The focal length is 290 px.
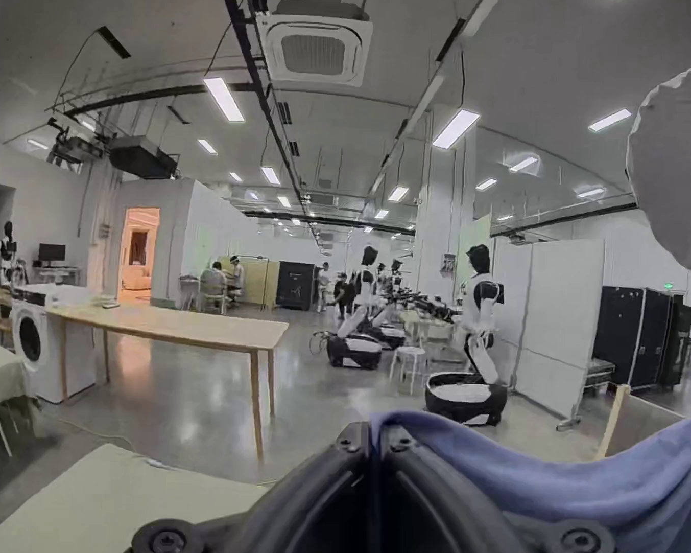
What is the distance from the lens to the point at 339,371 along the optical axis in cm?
343.2

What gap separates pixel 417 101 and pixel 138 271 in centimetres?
765.7

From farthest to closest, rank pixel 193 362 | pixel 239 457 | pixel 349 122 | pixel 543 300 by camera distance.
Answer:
pixel 349 122, pixel 193 362, pixel 543 300, pixel 239 457

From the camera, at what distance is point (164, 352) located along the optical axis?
3.23 meters

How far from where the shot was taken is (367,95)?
559.2 cm

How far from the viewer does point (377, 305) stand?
3.73 metres

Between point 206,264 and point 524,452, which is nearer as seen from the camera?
point 524,452

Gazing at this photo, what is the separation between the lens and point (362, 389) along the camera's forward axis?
287.3cm

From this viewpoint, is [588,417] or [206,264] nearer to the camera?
[588,417]

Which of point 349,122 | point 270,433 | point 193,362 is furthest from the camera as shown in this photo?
point 349,122

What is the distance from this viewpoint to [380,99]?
5.68 meters

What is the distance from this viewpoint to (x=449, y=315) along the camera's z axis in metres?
2.08

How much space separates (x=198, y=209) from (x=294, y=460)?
6.47m

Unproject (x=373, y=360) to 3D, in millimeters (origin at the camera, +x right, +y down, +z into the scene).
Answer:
(346, 1049, 3529)

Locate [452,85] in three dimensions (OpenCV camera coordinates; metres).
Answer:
(2.015, -3.842, 4.722)

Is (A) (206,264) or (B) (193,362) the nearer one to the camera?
(B) (193,362)

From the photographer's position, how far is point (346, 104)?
236.54 inches

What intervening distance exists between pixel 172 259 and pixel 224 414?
5.18m

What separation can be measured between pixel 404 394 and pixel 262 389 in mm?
1451

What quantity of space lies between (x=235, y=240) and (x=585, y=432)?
8.71m

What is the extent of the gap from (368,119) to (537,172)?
4.88 m

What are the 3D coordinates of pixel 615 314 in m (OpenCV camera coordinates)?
(3.715, 0.446, 2.808)

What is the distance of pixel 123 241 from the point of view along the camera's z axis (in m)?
5.96
